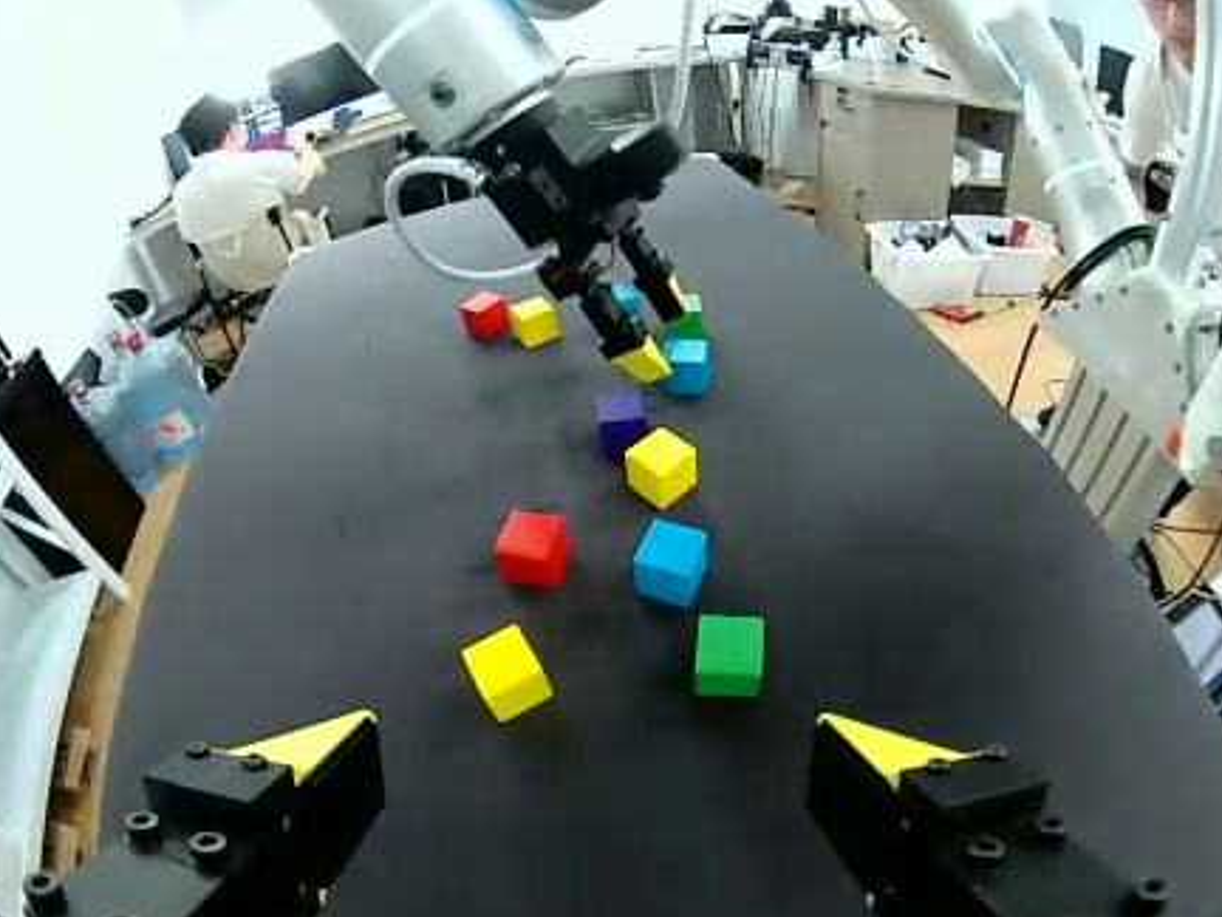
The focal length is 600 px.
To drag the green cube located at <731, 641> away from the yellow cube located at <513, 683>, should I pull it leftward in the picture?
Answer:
no
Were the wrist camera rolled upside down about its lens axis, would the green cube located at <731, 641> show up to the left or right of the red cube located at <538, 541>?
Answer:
left
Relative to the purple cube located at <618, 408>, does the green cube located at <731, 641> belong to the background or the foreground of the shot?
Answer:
the foreground
